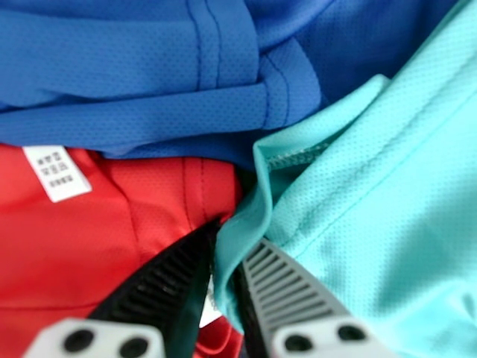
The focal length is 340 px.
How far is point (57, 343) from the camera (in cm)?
7.0
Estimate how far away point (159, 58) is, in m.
0.086
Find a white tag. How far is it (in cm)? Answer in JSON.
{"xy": [63, 182], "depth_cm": 9.7}
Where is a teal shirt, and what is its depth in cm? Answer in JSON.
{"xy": [365, 193], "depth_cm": 10.5}
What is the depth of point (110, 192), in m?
0.110
